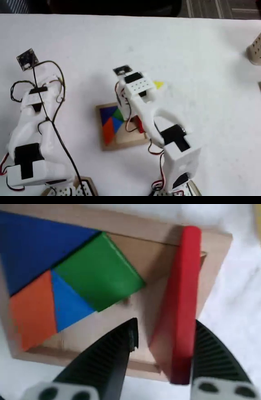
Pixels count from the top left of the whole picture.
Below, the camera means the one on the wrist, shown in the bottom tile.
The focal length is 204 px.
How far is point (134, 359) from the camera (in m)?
0.161
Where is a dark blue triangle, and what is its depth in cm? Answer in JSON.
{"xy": [31, 242], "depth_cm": 10.7}
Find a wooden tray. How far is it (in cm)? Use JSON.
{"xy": [114, 222], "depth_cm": 10.0}
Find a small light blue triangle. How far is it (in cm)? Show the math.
Position in the image: (70, 303)
Edges: (51, 280), (76, 321)
Apparent size = sqrt((76 - 51)^2 + (321 - 280)^2) = 48 px
True size: about 3.1 cm
Depth = focal length * true size / apparent size = 204 * 3.1 / 48 = 13.2 cm
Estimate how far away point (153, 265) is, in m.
0.113
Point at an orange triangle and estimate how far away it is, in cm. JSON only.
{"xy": [31, 311], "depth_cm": 13.2}
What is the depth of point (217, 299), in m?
0.129
